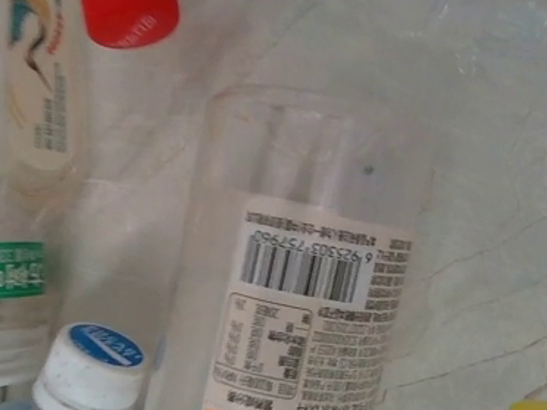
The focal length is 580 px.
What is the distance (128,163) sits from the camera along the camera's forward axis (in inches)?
8.22

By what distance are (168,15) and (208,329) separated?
97mm

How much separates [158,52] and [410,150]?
97 millimetres

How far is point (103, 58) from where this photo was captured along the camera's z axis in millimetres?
217

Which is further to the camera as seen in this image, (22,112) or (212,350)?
(22,112)

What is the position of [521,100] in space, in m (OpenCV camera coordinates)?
(0.065, -0.028, 0.163)

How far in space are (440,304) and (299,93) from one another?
0.251 ft

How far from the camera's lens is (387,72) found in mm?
177

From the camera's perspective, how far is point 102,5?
0.555 feet

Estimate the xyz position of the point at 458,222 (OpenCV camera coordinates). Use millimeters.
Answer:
(50, 5, 166)

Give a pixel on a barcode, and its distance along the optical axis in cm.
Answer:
(309, 271), 12.3 cm

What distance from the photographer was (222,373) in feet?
0.411

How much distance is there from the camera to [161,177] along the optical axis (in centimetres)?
20.3

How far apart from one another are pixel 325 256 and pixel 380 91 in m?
0.072

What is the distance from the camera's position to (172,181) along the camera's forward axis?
201 mm

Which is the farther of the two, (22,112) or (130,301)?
(130,301)

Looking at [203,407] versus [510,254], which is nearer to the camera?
[203,407]

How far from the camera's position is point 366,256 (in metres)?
0.126
